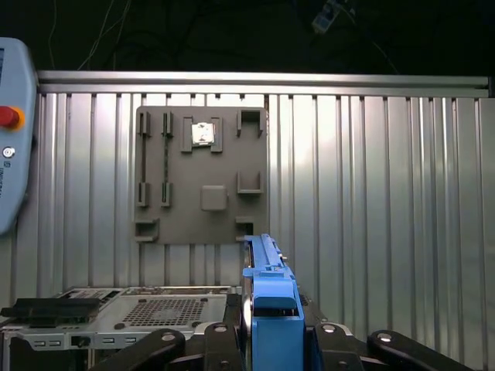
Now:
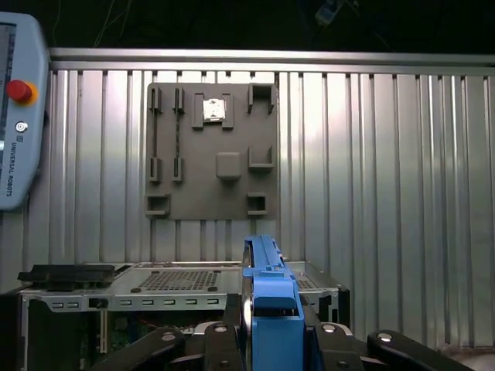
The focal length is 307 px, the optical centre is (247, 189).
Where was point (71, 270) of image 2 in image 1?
[55, 305]
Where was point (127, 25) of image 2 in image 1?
[123, 34]
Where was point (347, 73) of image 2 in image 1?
[337, 95]
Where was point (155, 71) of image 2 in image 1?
[144, 94]
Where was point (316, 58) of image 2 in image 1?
[306, 80]
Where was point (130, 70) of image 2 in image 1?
[119, 93]
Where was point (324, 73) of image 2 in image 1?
[314, 95]
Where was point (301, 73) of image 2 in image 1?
[291, 95]
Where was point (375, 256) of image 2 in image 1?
[365, 280]
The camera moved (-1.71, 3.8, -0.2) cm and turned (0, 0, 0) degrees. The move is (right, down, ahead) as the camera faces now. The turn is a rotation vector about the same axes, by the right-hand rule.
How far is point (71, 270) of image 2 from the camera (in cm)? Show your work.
Same point in image 1: (55, 305)
Lens distortion: small
Without the rotation = (55, 305) rotated by (0, 0, 0) degrees = (55, 305)
Disparity in y = 305 - 270 = 35 px
Pixels from centre = 305 - 189 = 116 px
Depth = (focal length × move down - pixels from centre × move ahead) / disparity = (307 × 3.8 - 116 × (-0.2)) / 35 = (1166.6 - (-23.2)) / 35 = 1189.8 / 35 = 34.0 cm
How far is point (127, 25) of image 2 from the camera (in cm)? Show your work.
Same point in image 1: (123, 34)
Lens distortion: small
Without the rotation = (123, 34) rotated by (0, 0, 0) degrees = (123, 34)
Disparity in y = 34 - 25 = 9 px, too small to triangulate
Depth ≈ 131.3 cm
